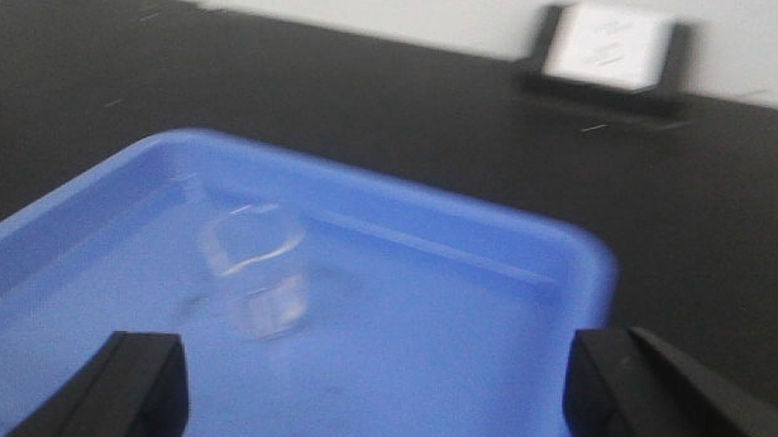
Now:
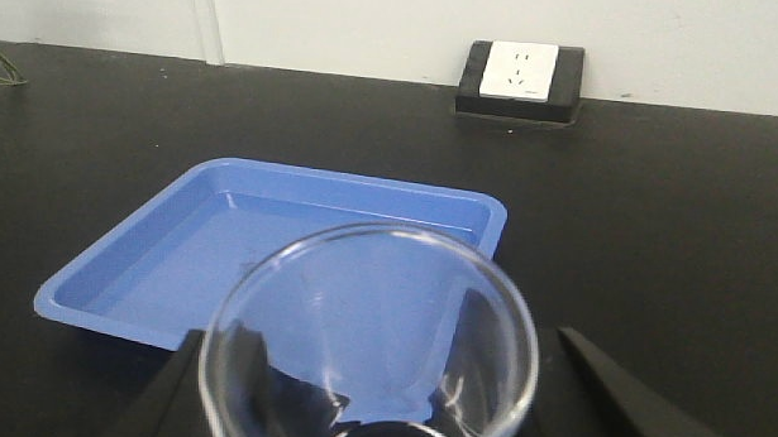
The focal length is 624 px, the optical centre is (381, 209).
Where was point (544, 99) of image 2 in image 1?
[639, 89]
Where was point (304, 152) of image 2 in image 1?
[307, 131]
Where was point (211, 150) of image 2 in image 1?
[184, 117]
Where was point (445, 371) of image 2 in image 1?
out of view
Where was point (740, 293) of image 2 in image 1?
out of view
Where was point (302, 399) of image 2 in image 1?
out of view
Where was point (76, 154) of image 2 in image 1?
[7, 106]
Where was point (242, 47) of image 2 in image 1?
out of view
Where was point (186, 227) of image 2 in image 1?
[120, 228]
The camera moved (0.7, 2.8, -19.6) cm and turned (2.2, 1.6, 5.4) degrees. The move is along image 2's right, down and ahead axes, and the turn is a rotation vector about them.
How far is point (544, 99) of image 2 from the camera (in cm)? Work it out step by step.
Same point in image 1: (639, 89)
Lens distortion: small
Without the rotation = (639, 89) rotated by (-2.2, -1.6, -5.4) degrees = (606, 92)
Disparity in x = 606 − 544 = 62 px
Pixels from centre = 606 − 381 = 225 px
Depth = (focal length × move right − pixels from centre × move ahead) ÷ disparity = (624 × 0.7 − 225 × (-19.6)) ÷ 62 = (436.8 − (-4410)) ÷ 62 = 4846.8 ÷ 62 = 78.2 cm
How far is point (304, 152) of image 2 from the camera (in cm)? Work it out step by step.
Same point in image 1: (307, 131)
Lens distortion: small
Without the rotation = (307, 131) rotated by (-2.2, -1.6, -5.4) degrees = (284, 163)
Disparity in x = 284 − 304 = -20 px
Pixels from centre = 284 − 381 = -97 px
Depth = (focal length × move right − pixels from centre × move ahead) ÷ disparity = (624 × 0.7 − (-97) × (-19.6)) ÷ (-20) = (436.8 − 1901.2) ÷ (-20) = -1464.4 ÷ (-20) = 73.2 cm
